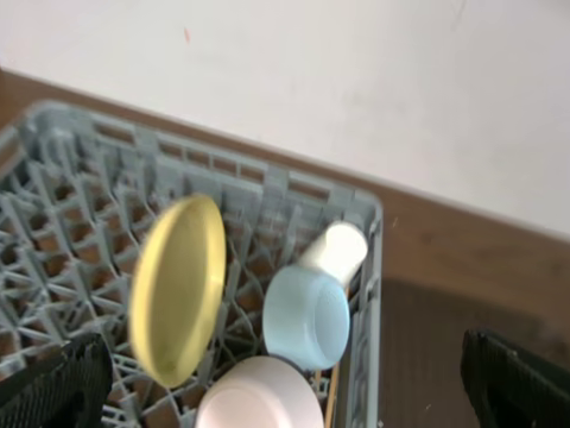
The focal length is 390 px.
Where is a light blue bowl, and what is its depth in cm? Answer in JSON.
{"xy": [306, 310], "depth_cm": 37.8}
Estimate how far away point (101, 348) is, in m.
0.093
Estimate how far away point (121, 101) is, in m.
0.701
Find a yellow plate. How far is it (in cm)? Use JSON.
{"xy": [179, 271], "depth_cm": 40.1}
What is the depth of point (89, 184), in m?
0.567
